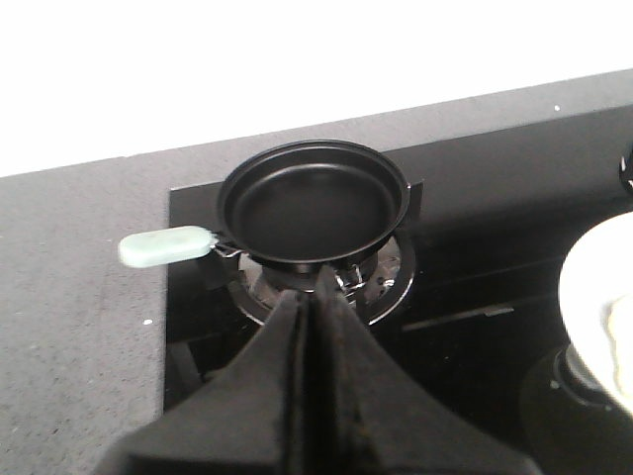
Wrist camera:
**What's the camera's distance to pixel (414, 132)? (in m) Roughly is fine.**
0.65 meters.

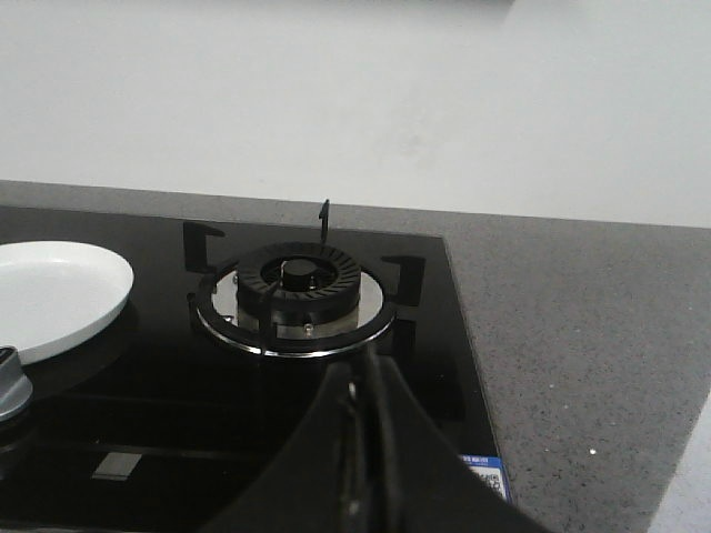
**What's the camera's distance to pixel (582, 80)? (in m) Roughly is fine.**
0.66 meters.

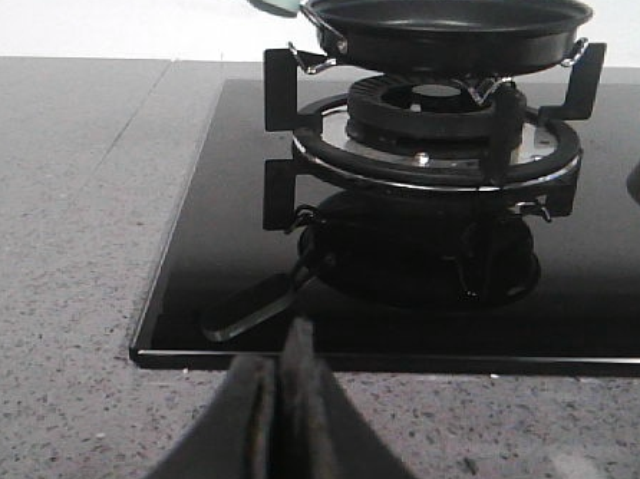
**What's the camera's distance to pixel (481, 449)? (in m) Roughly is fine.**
0.21 meters.

